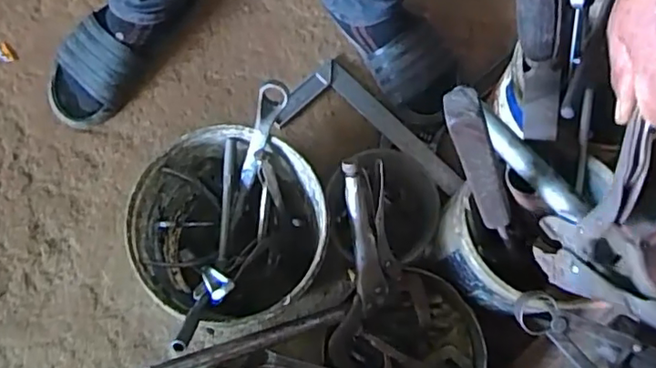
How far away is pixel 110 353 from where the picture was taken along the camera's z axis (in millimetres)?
725

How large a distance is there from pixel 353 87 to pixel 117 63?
314mm

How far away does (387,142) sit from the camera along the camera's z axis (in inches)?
31.40

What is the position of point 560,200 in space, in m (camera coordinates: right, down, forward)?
(0.211, 0.015, 0.531)

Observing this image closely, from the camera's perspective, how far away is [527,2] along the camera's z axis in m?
0.39

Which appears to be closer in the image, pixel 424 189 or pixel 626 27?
pixel 626 27

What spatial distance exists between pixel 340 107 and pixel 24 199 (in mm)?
435

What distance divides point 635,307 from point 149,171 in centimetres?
45.0

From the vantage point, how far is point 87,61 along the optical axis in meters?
0.76

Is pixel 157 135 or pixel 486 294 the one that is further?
pixel 157 135

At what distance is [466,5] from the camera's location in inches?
34.54

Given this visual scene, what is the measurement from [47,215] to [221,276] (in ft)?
1.08

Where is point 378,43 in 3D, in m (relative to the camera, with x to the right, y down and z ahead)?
(0.067, -0.187, 0.778)

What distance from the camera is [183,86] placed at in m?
0.82

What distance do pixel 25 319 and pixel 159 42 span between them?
405 mm

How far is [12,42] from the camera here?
0.82 metres

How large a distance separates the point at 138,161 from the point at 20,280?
0.681 feet

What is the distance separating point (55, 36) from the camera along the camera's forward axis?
83.1 cm

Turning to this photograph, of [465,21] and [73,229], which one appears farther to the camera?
[465,21]

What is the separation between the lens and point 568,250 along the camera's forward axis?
0.48m

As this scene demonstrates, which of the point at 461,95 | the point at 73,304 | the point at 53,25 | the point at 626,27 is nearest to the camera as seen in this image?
the point at 626,27

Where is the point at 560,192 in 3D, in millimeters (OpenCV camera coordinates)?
(211, 8, 531)

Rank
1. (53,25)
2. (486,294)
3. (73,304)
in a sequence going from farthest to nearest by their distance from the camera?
(53,25) → (73,304) → (486,294)
